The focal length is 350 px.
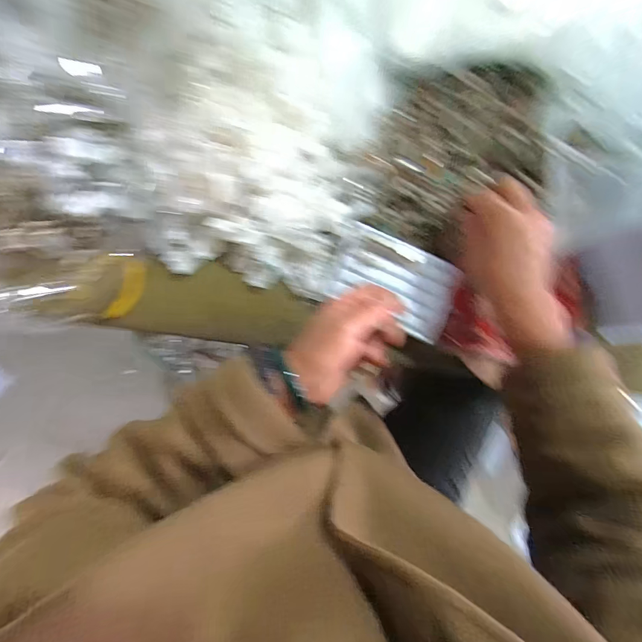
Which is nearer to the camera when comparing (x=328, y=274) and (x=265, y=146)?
(x=265, y=146)

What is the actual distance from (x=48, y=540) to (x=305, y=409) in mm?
278

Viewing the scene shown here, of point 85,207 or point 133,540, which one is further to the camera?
point 85,207

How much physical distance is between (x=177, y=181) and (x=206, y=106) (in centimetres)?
7.7

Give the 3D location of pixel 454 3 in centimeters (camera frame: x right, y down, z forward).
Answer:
(13.1, -31.2, 34.2)

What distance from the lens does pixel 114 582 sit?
0.160 m

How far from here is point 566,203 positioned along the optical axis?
393 mm

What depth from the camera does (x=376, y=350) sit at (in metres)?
0.319

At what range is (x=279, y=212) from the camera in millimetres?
385

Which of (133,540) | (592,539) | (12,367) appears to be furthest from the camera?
(12,367)

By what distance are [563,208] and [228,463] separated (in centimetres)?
44.2

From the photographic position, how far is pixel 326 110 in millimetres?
360

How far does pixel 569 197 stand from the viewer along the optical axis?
387mm

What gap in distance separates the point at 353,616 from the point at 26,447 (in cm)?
131.7

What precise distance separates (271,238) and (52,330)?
103.9 centimetres

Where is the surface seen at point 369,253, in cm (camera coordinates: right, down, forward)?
(5.5, -7.7, 39.6)

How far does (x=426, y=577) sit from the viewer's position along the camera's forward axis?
17.4 cm

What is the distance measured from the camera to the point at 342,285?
394 mm

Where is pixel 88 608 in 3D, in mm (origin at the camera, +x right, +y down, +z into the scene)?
(-99, 122, 148)

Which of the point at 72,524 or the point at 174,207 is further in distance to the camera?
the point at 174,207

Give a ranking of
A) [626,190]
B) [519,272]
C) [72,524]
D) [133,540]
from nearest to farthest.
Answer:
[133,540] → [72,524] → [519,272] → [626,190]

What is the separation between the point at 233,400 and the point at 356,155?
0.290m

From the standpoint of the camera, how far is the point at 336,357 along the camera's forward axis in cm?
29.9
